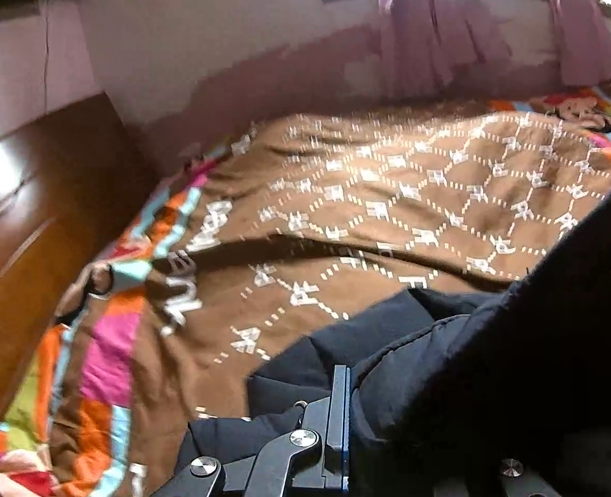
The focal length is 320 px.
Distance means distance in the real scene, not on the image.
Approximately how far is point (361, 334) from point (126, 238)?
720 millimetres

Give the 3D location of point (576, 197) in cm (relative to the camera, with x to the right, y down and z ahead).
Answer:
(36.8, -8.8, 32.1)

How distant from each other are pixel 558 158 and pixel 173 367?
0.636 metres

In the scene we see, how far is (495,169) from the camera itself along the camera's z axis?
424mm

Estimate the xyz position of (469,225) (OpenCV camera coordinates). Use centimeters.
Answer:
(21.2, -3.5, 37.6)

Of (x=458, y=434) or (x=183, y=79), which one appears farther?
(x=183, y=79)

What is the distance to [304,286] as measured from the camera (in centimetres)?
31.5

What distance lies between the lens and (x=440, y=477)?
0.169 feet

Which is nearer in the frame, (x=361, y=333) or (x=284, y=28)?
(x=361, y=333)

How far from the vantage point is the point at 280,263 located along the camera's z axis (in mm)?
366

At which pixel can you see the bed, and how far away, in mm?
(400, 213), 390 mm

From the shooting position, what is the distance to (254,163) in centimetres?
73.8

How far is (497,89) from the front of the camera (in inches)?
35.23

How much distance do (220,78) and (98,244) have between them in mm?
685

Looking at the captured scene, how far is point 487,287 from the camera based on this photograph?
10.82 inches

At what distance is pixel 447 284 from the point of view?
27.6 cm

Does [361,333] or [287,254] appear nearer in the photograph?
[361,333]

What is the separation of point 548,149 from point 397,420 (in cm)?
54.5
